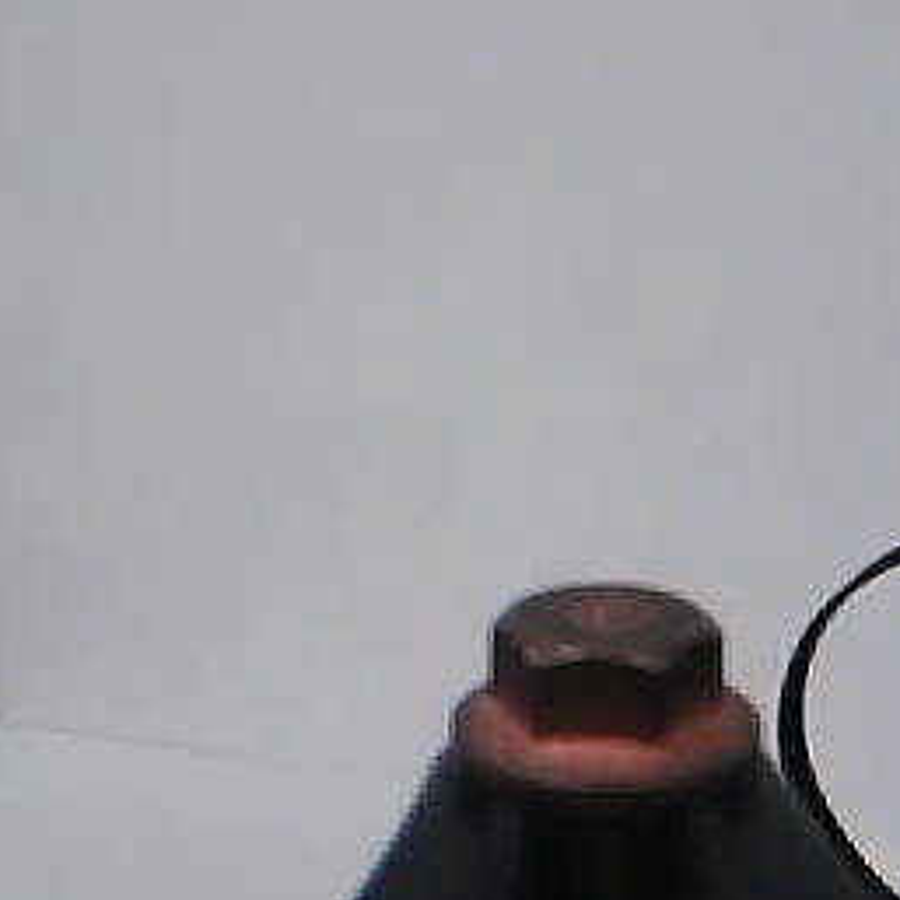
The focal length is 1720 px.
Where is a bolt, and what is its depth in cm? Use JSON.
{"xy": [600, 688], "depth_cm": 10.6}
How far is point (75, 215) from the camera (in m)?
0.823
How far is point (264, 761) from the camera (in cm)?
82.9
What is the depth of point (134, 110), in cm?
80.9
